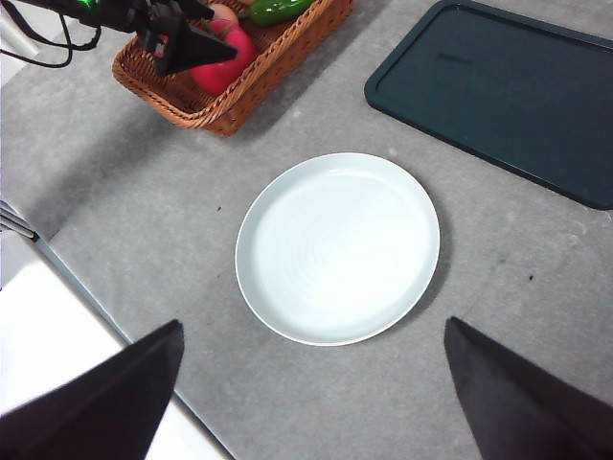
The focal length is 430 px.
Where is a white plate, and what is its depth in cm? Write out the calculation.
Pixel: (337, 247)
Edge pixels: (243, 296), (431, 202)
Size in pixels = √((431 - 243)² + (296 - 202)²) = 210 px
True size ≈ 18.5 cm
Distance from the camera = focal length · true size / size in pixels = 430 · 18.5 / 210 = 37.9 cm
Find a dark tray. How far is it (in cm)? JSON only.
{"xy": [517, 95], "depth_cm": 40.9}
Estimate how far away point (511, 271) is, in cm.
34.6
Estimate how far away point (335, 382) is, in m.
0.348
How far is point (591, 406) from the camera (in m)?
0.076
